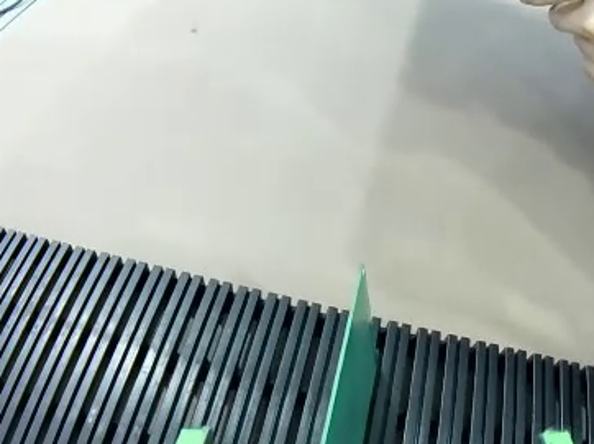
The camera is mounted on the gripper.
In terms of distance from the camera, does point (28,169) exceed the long black rack located at (89,380)?
yes
Estimate the distance from the camera to point (225,53). Tell me briefly.
Close to 47.9 cm.
Please give distance of the long black rack located at (89,380) from point (225,53). Tell me briefly.
approx 31.0 cm
Let me know the depth of point (145,23). Tell me briefly.
The camera is 50.9 cm from point (145,23).
Please tell me whether point (71,323) or point (383,67) is farther from the camera. Tell me briefly.
Farther: point (383,67)
Estimate depth: point (243,59). Tell me briefly.
Estimated at 47.2 cm.
